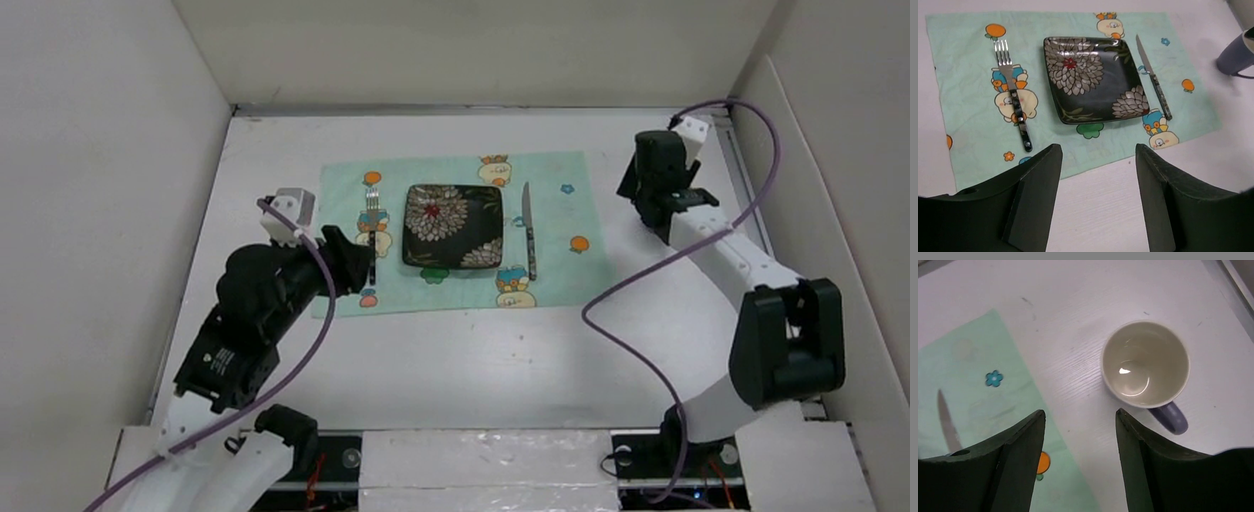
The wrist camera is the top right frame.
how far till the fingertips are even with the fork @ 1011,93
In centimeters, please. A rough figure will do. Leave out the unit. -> 21
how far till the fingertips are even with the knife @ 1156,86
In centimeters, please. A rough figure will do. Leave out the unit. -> 31
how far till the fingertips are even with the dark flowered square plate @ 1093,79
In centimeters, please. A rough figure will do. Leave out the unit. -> 28
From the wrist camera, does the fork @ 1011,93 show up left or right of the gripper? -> left
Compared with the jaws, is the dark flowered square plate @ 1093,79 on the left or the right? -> left
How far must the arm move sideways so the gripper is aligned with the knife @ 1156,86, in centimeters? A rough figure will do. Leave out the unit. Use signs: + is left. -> -12
